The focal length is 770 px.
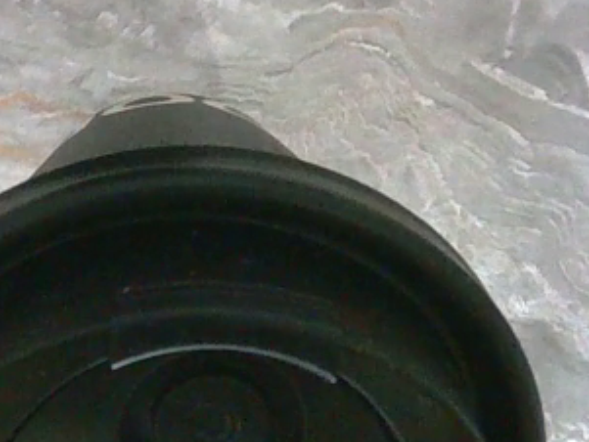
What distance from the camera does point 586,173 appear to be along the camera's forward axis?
24.4 cm

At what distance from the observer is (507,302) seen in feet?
0.845

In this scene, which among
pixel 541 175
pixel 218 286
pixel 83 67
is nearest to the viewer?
pixel 218 286

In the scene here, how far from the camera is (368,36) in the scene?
0.219m

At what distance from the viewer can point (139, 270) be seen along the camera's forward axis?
7.3 cm

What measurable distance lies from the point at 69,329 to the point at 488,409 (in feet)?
0.166

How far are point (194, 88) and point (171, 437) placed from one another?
15.3 cm

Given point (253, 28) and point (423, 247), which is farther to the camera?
point (253, 28)

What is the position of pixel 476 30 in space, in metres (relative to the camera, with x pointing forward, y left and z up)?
(0.223, -0.049, 0.052)

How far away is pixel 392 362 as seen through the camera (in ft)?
0.242

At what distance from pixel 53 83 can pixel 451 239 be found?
129 mm

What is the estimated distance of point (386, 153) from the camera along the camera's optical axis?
232mm

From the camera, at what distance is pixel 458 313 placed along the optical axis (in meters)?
0.087

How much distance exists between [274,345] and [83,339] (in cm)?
1.8

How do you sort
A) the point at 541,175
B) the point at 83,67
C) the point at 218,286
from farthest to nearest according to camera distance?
the point at 541,175 → the point at 83,67 → the point at 218,286

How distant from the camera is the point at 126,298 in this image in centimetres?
7.0

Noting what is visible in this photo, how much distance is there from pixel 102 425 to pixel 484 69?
18.1cm

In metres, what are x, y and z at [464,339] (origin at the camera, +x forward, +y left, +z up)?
(0.089, -0.019, -0.013)

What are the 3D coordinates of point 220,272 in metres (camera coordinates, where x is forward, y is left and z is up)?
(0.073, 0.007, -0.005)

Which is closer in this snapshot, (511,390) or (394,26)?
(511,390)

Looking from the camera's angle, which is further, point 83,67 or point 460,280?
point 83,67

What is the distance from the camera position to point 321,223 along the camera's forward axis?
8.2 cm

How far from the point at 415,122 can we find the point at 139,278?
16.8 centimetres
